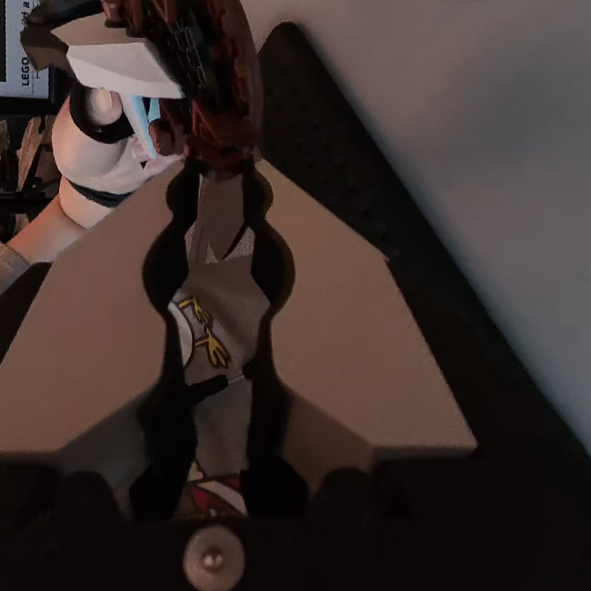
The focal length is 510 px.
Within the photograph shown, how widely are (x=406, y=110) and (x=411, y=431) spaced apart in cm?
33.6

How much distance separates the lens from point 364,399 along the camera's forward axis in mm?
76

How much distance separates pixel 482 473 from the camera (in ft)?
0.229

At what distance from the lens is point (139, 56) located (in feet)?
0.522

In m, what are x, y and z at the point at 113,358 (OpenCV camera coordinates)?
(-0.027, 0.009, 0.076)

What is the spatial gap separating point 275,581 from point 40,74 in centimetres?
86.2

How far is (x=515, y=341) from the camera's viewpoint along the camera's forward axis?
341mm

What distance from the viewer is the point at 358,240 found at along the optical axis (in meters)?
0.102

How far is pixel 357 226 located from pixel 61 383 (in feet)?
1.095

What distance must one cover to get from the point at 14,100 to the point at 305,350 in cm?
82.7

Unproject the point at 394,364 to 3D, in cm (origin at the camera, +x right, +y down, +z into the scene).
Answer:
(1.4, 0.9, 8.1)

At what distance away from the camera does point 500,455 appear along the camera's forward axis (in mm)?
72

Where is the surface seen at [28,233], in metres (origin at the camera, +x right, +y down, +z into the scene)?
(-0.284, -0.065, 0.507)

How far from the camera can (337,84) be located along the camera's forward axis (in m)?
0.408

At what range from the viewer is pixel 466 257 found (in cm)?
35.4

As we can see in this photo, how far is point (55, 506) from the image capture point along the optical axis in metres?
0.063

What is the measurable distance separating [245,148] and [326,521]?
0.371 feet
